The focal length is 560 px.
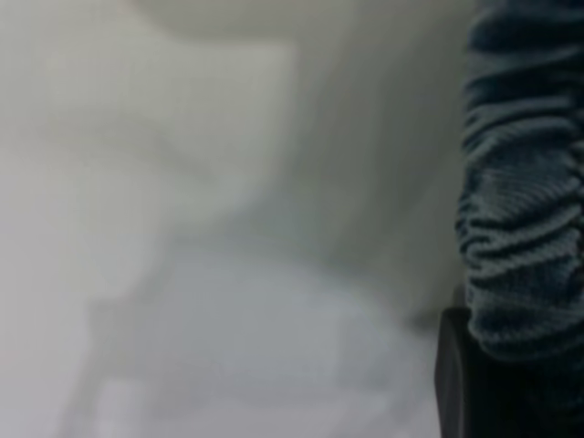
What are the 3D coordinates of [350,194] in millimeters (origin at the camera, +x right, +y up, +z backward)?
(11, 7, -118)

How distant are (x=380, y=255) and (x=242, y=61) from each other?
0.164ft

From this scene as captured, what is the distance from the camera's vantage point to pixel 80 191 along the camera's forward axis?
11.5cm

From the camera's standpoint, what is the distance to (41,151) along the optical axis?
11.2cm

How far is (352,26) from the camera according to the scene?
0.347ft

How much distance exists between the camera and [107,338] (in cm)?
12.8

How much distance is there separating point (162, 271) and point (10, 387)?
0.047 metres

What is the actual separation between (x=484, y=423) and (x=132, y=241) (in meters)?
0.077

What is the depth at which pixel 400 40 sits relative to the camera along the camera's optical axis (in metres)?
0.107

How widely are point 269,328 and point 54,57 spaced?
71mm

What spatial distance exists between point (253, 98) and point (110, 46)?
28 mm

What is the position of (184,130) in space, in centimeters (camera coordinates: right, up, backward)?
(-2.2, 1.9, -11.1)

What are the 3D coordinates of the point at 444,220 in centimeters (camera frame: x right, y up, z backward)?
(3.2, 0.1, -12.1)

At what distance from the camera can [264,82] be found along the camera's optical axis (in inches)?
4.28

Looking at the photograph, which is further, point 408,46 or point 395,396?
point 395,396

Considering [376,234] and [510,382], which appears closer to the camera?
[510,382]

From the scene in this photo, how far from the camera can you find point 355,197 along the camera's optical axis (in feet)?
0.387

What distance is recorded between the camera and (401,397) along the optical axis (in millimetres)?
137

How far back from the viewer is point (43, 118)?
0.109 metres
